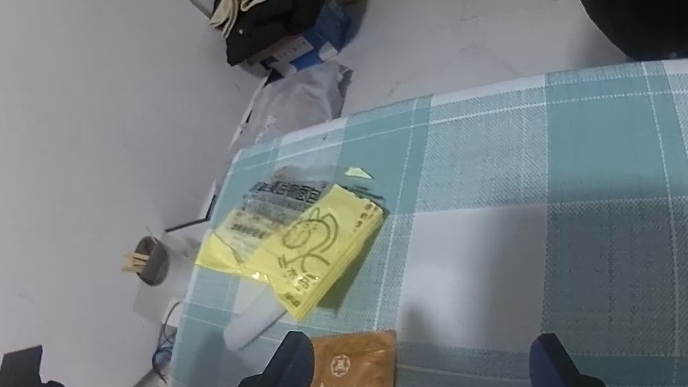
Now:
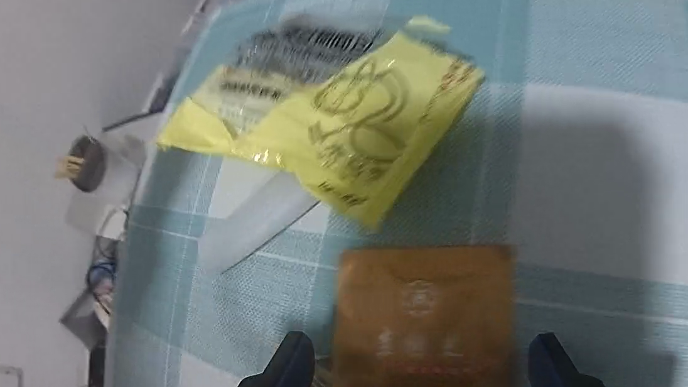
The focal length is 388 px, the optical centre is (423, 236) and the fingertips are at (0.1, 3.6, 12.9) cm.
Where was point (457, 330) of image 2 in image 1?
[360, 385]
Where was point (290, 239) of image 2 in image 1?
[278, 328]
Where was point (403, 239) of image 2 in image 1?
[335, 328]
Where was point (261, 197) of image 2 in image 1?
[259, 300]
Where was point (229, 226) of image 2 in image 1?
[243, 319]
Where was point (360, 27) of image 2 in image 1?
[315, 180]
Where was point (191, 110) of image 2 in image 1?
[215, 242]
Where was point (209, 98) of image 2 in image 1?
[225, 234]
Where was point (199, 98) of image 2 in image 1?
[220, 233]
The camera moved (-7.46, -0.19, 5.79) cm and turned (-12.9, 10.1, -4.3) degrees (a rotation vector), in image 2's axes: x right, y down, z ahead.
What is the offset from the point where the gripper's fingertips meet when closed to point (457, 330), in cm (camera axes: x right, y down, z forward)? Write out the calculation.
Match in image 1: (360, 385)
Lens distortion: small
Corrected for the turn = (360, 385) rotated by (12.9, -10.1, 4.3) degrees = (285, 288)
Parallax in x = 285 − 457 = -172 px
Pixels from centre = 285 − 423 = -138 px
Depth = (focal length × move right − pixels from centre × move ahead) / parallax = (388 × (-7.46) − (-138) × 5.79) / (-172) = (-2894.48 − (-799.02)) / (-172) = -2095.46 / (-172) = 12.2 cm
Right of the camera = (x − centre x) × depth / focal length = (457 − 423) × 12.2 / 388 = 1.1 cm
Down from the camera = (y − centre y) × depth / focal length = (330 − 236) × 12.2 / 388 = 3.0 cm
Offset = (right, down, depth) − fingertips = (1.1, 3.0, 12.2) − (0.1, 3.6, 12.9) = (1.0, -0.6, -0.7) cm
Between the fingers? yes
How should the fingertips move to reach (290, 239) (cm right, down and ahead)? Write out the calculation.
Match in image 1: (278, 328)
Lens distortion: too large to triangulate
Depth ≈ 14.8 cm
Right of the camera ≈ -5.3 cm
Down from the camera ≈ 0.1 cm
Offset = (right, down, depth) − fingertips = (-5.3, 0.1, 14.8) − (0.1, 3.6, 12.9) = (-5.4, -3.5, 1.9) cm
Between the fingers? no
